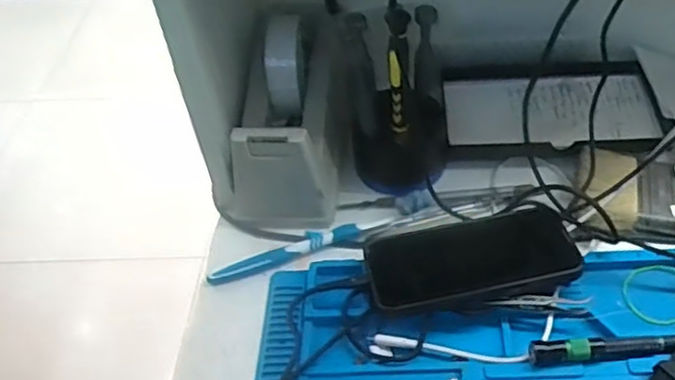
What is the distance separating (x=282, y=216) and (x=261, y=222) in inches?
0.73

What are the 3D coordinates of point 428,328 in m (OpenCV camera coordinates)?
(0.063, 0.096, 0.459)

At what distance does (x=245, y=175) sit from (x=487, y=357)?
0.226 meters

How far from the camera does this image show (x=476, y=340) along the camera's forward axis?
17.85 inches

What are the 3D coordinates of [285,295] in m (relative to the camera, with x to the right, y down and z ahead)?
(-0.037, 0.078, 0.502)

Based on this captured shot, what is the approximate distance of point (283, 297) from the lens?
1.645 feet

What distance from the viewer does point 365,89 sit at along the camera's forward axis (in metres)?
0.527

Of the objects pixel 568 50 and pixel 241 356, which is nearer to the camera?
pixel 241 356

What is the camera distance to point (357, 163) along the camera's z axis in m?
0.591

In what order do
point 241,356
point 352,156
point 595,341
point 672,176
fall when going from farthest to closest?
point 352,156, point 672,176, point 241,356, point 595,341

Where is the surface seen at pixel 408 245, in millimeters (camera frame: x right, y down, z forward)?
(65, 51, 617)

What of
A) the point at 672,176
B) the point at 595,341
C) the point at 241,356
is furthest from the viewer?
the point at 672,176

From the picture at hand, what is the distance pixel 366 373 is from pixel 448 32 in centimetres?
31.6

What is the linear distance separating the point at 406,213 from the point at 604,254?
157 mm

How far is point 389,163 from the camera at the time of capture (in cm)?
54.9

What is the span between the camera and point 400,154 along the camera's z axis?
1.780 feet

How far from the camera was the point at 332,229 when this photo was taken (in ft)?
1.746

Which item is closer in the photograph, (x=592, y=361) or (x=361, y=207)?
(x=592, y=361)

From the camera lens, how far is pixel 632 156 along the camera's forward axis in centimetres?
54.0

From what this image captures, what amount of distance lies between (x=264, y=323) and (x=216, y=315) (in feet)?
0.117

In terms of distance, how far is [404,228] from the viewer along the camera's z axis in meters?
0.531

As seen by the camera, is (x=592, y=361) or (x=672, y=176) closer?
(x=592, y=361)

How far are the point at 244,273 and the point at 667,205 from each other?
1.094ft
